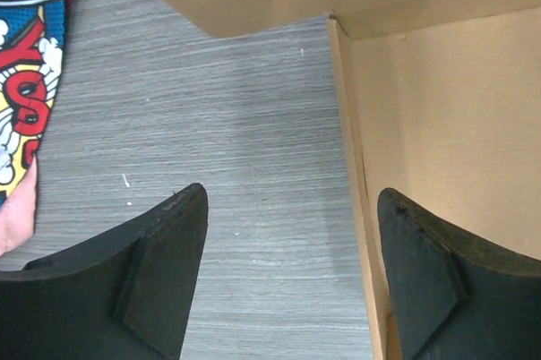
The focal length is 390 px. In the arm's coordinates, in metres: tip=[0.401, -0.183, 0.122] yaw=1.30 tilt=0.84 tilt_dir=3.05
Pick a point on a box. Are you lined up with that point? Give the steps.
Box: at (504, 28)
Spot straight below the gripper: (325, 166)
Offset right in the picture ≈ 0.106 m
Offset up in the picture ≈ 0.083 m
Picture right, in the arm's axes = (cos(yaw), sin(yaw)) = (cos(1.30), sin(1.30)) = (0.267, 0.964)
Picture up, in the arm's axes = (-sin(yaw), cos(yaw)) = (-0.964, 0.267)
Move = offset right × picture right + offset up × picture up = 0.106 × (0.267, 0.964) + 0.083 × (-0.964, 0.267) = (-0.052, 0.124) m
Target = tip + move = (0.401, -0.183) + (-0.052, 0.124) = (0.349, -0.059) m
Length of the move = √((-0.052)² + 0.124²) = 0.134 m
Lined up (within 0.02 m)? 0.134 ≥ 0.02, so no
